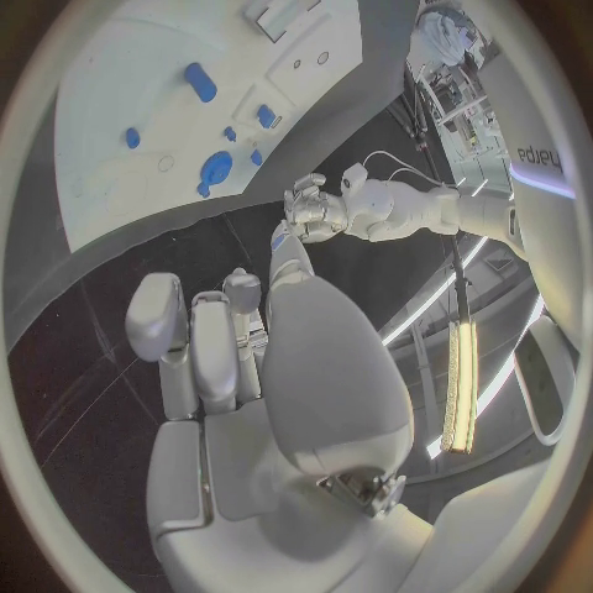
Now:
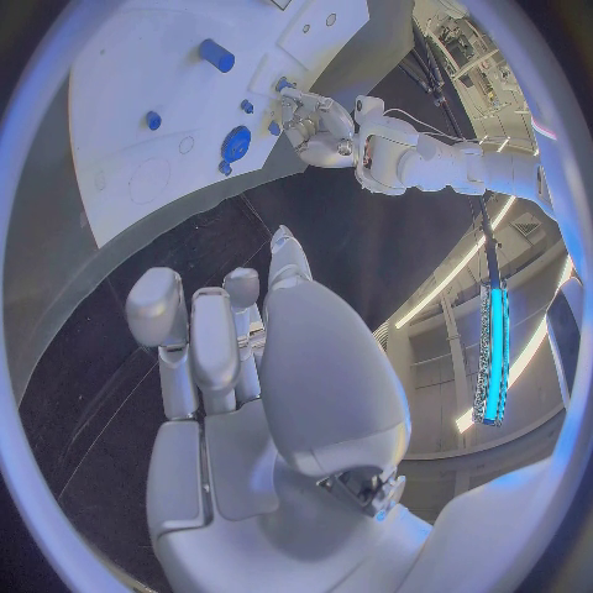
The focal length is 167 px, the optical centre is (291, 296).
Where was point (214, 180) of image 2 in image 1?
[192, 200]
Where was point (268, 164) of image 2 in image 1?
[248, 191]
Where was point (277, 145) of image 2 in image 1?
[258, 173]
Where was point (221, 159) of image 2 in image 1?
[200, 181]
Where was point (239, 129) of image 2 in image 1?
[220, 154]
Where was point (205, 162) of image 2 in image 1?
[184, 182]
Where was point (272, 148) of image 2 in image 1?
[253, 176]
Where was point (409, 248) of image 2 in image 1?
[382, 282]
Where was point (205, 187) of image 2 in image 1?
[183, 206]
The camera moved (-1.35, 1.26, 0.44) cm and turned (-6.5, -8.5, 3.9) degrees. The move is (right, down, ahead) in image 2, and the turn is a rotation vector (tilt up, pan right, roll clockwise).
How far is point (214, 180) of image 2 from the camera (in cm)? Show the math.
Match in image 1: (192, 200)
Lens distortion: too large to triangulate
Depth ~ 28.4 cm
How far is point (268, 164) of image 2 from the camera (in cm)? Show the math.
Match in image 1: (248, 191)
Lens distortion: too large to triangulate
Depth ~ 42.1 cm
